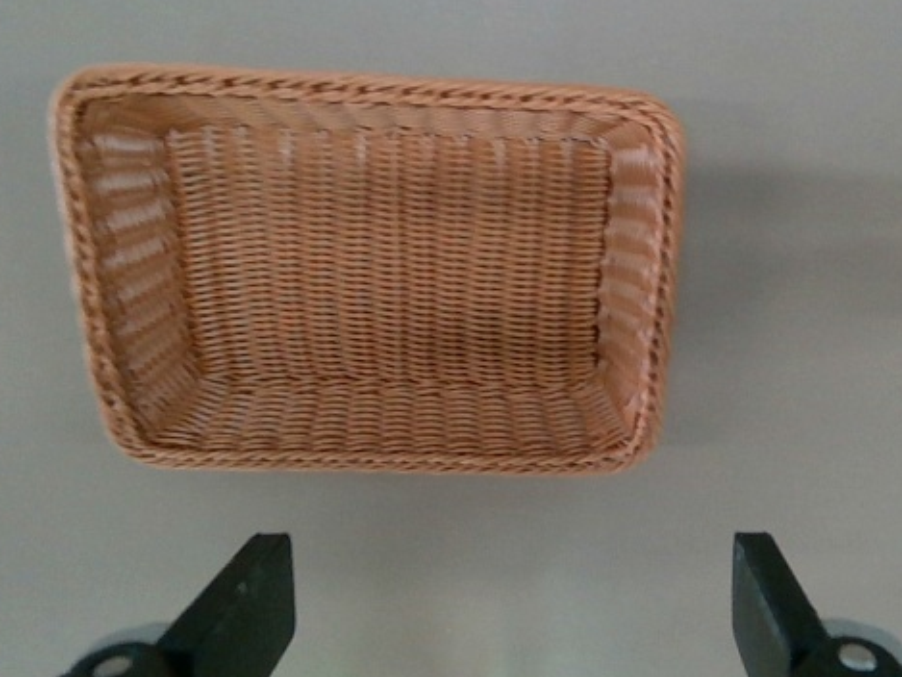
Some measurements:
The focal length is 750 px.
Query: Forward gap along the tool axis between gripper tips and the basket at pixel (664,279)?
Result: The basket at pixel (664,279) is 0.270 m ahead.
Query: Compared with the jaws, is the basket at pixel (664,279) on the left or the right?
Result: Right, as far as I can tell.
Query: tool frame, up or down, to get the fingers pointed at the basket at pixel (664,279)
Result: You'd move up.
